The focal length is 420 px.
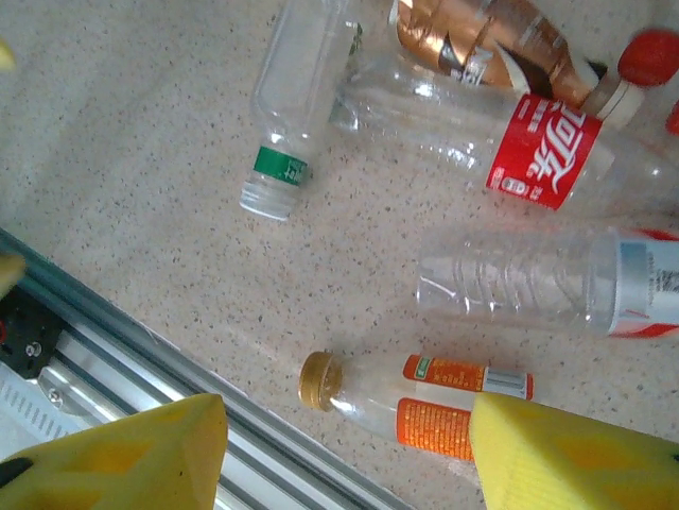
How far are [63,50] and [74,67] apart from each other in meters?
0.03

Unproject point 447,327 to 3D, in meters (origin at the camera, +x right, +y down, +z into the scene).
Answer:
(0.077, 0.049, 0.300)

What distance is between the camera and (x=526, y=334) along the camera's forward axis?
0.28 metres

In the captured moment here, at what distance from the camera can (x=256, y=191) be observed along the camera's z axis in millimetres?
305

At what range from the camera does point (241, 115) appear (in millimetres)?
359

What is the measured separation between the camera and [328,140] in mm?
334

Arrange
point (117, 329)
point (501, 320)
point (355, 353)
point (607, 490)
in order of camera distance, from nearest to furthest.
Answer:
point (607, 490) → point (501, 320) → point (355, 353) → point (117, 329)

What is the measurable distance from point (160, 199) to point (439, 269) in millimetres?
269

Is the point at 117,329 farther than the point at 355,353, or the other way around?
the point at 117,329

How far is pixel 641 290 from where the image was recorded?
211 millimetres

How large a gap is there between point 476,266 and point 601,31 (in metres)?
0.19

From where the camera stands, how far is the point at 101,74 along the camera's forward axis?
409 millimetres

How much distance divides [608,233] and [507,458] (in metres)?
0.20

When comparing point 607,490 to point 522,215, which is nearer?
point 607,490

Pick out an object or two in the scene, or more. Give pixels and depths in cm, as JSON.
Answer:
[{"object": "gold cap", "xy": [316, 380], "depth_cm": 28.2}, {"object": "metal rail", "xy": [159, 362], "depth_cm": 37.4}]

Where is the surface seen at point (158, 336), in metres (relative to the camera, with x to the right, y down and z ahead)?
(-0.166, 0.070, 0.375)

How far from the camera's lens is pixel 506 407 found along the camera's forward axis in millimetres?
79

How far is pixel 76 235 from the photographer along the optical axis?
1.342 ft
